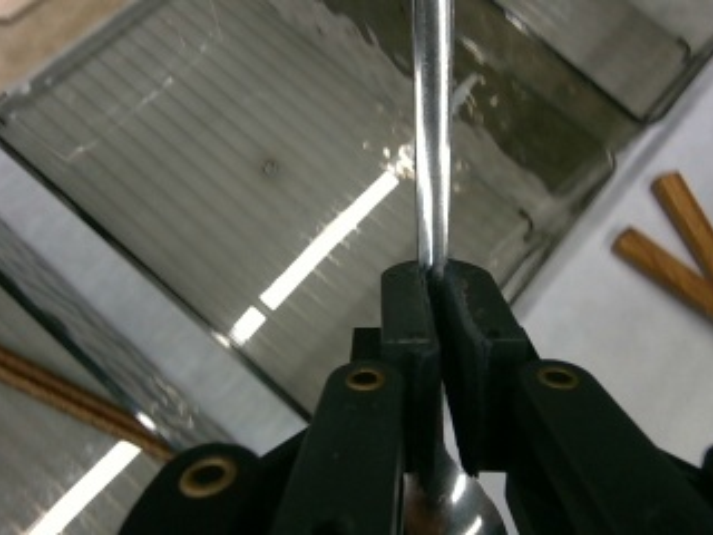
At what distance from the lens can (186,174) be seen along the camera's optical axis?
0.840 ft

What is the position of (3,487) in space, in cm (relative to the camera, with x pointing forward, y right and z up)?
(21.4, -14.8, -9.3)

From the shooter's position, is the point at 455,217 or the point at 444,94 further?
the point at 455,217

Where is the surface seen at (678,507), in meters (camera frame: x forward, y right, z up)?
(0.046, 0.032, -0.024)

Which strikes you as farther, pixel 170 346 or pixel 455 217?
pixel 455 217

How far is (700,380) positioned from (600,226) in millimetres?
96

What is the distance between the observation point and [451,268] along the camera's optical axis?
9.6cm

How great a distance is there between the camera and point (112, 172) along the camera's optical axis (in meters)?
0.255

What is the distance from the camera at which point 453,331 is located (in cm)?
8.4

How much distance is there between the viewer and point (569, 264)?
0.833 feet

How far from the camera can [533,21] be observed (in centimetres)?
29.5

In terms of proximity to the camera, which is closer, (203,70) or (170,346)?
(170,346)

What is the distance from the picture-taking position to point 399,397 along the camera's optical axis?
65 mm

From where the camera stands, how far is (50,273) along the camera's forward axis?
9.40 inches

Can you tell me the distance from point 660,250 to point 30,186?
325 millimetres

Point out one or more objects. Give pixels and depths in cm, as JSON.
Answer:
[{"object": "spoon", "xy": [428, 134], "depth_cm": 9.1}, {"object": "brown wooden stick", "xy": [41, 386], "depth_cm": 22.2}]

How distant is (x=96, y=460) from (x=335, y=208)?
15.8 centimetres

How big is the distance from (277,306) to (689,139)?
263mm
